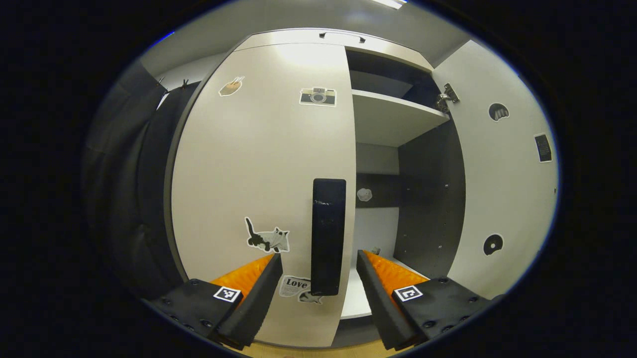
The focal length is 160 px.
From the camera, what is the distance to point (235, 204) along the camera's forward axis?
6.59 inches

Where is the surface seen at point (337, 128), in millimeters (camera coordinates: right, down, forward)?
(24, -75, 186)

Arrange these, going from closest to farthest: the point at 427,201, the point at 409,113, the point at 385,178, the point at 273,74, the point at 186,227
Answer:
the point at 186,227 → the point at 273,74 → the point at 409,113 → the point at 427,201 → the point at 385,178

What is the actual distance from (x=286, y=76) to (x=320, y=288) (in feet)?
1.048

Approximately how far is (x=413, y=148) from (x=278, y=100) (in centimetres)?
40.7

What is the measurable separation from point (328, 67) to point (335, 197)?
238 mm

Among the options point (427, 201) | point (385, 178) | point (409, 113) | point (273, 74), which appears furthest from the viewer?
point (385, 178)

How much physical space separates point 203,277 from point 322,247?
0.206 m

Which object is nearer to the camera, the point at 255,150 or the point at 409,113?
the point at 255,150

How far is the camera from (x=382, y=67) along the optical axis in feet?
0.929

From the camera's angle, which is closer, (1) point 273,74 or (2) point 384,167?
(1) point 273,74

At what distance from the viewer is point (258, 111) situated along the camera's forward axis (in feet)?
0.598

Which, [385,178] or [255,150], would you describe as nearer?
[255,150]

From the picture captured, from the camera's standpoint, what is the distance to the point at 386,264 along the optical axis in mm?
106

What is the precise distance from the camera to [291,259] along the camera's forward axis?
0.542 feet

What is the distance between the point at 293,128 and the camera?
0.182 meters

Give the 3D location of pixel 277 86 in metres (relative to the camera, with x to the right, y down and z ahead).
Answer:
(-0.059, -0.158, 0.190)

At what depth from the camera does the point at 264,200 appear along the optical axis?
0.559 ft

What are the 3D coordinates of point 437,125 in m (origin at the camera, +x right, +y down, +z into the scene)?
(0.292, -0.156, 0.285)

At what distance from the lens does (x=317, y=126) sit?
18.5 centimetres

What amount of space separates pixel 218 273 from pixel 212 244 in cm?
5.5

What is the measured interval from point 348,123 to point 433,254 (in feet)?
1.275

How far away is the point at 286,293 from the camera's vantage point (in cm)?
16.0
